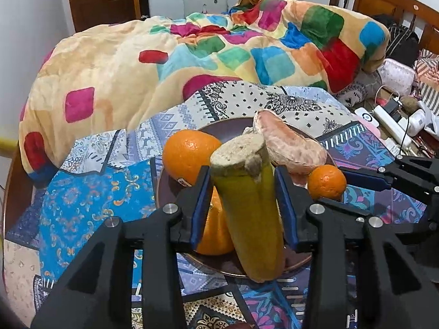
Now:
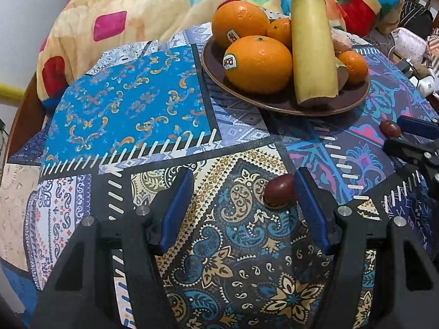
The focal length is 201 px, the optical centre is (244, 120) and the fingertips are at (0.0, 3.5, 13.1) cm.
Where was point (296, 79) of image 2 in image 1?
[239, 258]
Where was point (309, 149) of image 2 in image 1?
[265, 294]
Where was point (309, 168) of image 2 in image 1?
[264, 311]
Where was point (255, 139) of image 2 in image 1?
[214, 288]
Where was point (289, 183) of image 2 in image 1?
out of view
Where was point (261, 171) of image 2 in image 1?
[220, 315]
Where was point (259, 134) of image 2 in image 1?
[217, 283]
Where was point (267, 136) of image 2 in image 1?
[225, 285]
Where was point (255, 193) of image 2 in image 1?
out of view
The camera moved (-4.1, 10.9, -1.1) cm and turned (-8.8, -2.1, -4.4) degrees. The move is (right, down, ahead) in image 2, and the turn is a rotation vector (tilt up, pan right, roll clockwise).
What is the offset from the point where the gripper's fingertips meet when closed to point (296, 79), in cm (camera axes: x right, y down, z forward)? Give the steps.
In image 1: (239, 258)
Lens distortion: too large to triangulate
Depth: about 15.3 cm
Right of the camera: about 4.1 cm
Down from the camera: about -3.2 cm
From the fingertips = (right, down, depth) - fingertips = (4.1, -3.2, 15.3) - (0.0, 3.5, 13.1) = (4.1, -6.7, 2.2) cm
Between the fingers? no
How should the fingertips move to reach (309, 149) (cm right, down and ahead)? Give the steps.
In image 1: (265, 294)
Lens distortion: too large to triangulate
Depth: about 15.7 cm
Right of the camera: about 5.3 cm
Down from the camera: about 2.4 cm
From the fingertips = (right, down, depth) - fingertips = (5.3, 2.4, 15.7) - (0.0, 3.5, 13.1) = (5.3, -1.1, 2.6) cm
Between the fingers? no
